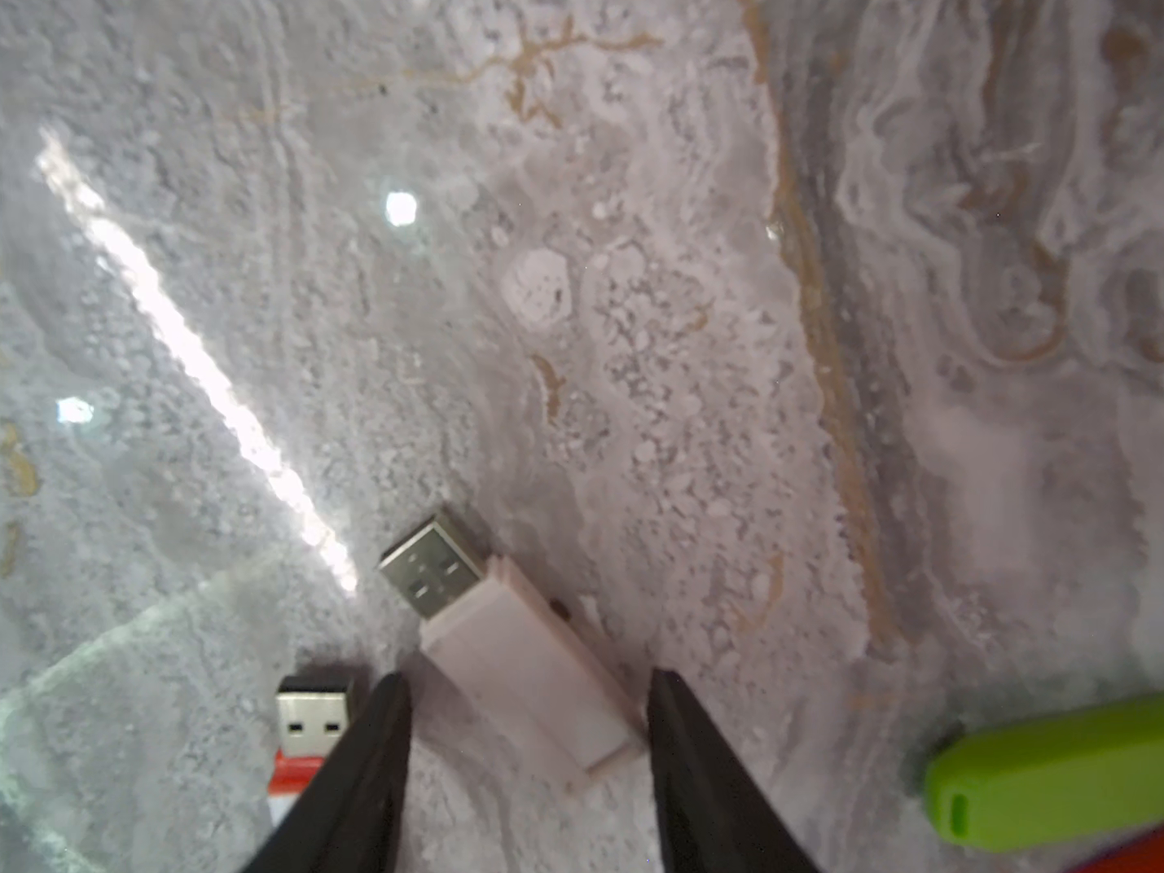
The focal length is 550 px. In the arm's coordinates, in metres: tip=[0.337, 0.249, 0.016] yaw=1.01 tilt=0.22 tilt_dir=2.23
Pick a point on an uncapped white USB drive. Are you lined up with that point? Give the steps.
Uncapped white USB drive: at (504, 642)
Spot straight below the gripper: (527, 706)
Offset right in the image ≈ -0.004 m
Offset up in the image ≈ 0.016 m
Image right, in the arm's axes = (cos(yaw), sin(yaw)) = (cos(1.01), sin(1.01)) = (0.532, 0.847)
Image up, in the arm's axes = (-sin(yaw), cos(yaw)) = (-0.847, 0.532)
Move = offset right × image right + offset up × image up = -0.004 × (0.532, 0.847) + 0.016 × (-0.847, 0.532) = (-0.016, 0.005) m
New position = tip + move = (0.337, 0.249) + (-0.016, 0.005) = (0.321, 0.254) m
Distance to move = √((-0.016)² + 0.005²) = 0.017 m
Lined up (within 0.02 m)? 0.017 < 0.02, so yes
